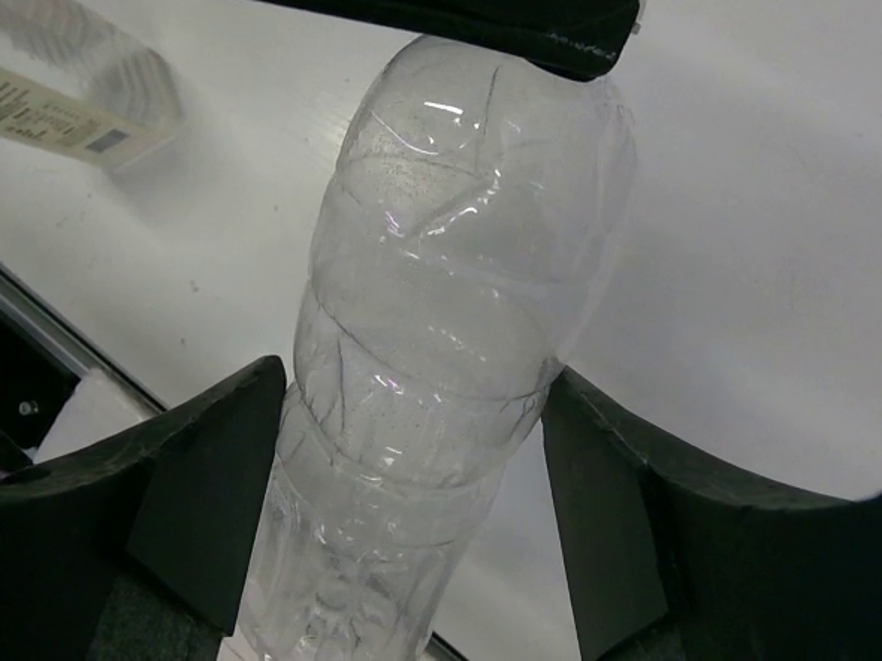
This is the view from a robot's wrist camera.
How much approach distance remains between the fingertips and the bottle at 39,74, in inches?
Along the gripper's pointing direction, the bottle at 39,74 lies ahead of the fingertips by 8.6 in.
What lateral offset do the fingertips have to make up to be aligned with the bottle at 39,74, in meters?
Centering the tool tip on the bottle at 39,74 calls for a sideways translation of 0.213 m to the left.
